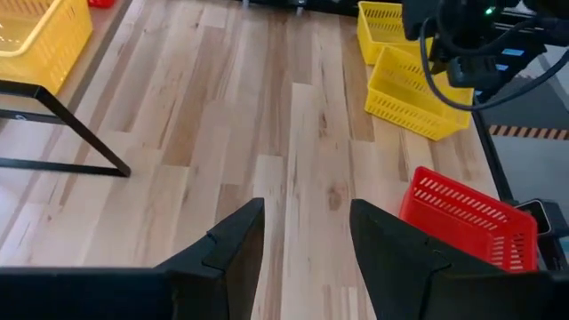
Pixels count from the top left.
Question: Work out whether point <180, 241> or point <311, 151> is the more distant one. Answer in a sentence.
Answer: Comparing point <180, 241> with point <311, 151>, the object at greater depth is point <311, 151>.

Question: Is point <162, 223> or is point <400, 69> the farther one from the camera? Answer in a sentence.
Answer: Of point <162, 223> and point <400, 69>, the one farther from the camera is point <400, 69>.

Question: Farther one, point <108, 164> or point <442, 152>? Answer in a sentence.
Answer: Of point <108, 164> and point <442, 152>, the more remote from the camera is point <442, 152>.

Question: Where along the depth axis is point <107, 212>, counting from the camera? Measure in inches. Answer in a sentence.
Answer: In camera coordinates, point <107, 212> has a depth of 13.6in.

Question: Estimate the real-world distance between point <400, 69> and point <107, 212>. Measure in inches. Answer in a sentence.
Answer: As the crow flies, point <400, 69> to point <107, 212> is 19.2in.

